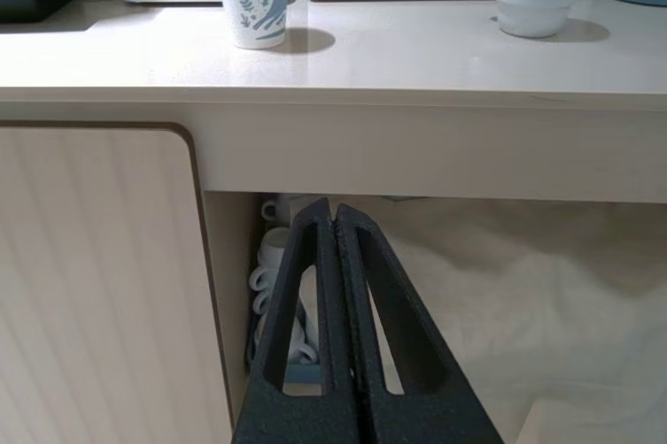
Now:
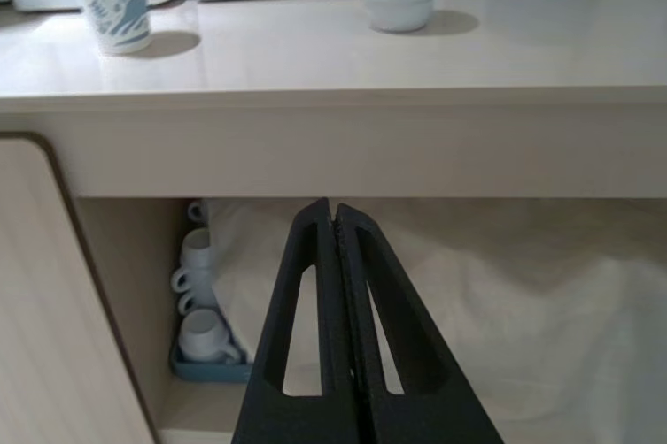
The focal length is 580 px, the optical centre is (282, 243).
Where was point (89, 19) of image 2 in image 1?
[233, 12]
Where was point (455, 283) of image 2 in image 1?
[546, 287]
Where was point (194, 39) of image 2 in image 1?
[328, 36]
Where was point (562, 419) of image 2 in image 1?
[644, 423]
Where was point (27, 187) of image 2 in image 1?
[161, 179]
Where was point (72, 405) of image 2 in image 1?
[156, 402]
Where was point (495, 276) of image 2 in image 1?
[586, 281]
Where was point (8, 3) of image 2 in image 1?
out of view
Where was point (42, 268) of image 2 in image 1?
[159, 261]
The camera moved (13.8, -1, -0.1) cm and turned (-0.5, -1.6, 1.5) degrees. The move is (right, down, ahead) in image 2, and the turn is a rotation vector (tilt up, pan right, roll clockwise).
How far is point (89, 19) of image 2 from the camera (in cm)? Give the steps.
Same point in image 1: (233, 12)
Lens distortion: small
Without the rotation = (233, 12) rotated by (0.5, 1.6, -1.5) degrees = (243, 8)
Shift in x = 243 − 89 = 154 px
Pixels from centre = 243 − 282 = -39 px
Depth = (focal length × move right − pixels from centre × move ahead) ÷ shift = (580 × 13.8 − (-39) × (-0.1)) ÷ 154 = (8004 − 3.9) ÷ 154 = 8000.1 ÷ 154 = 51.9 cm
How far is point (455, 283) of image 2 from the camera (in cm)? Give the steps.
Same point in image 1: (546, 287)
Lens distortion: small
Without the rotation = (546, 287) rotated by (0.5, 1.6, -1.5) degrees = (567, 275)
Shift in x = 567 − 455 = 112 px
Pixels from centre = 567 − 282 = 285 px
Depth = (focal length × move right − pixels from centre × move ahead) ÷ shift = (580 × 13.8 − 285 × (-0.1)) ÷ 112 = (8004 − (-28.5)) ÷ 112 = 8032.5 ÷ 112 = 71.7 cm
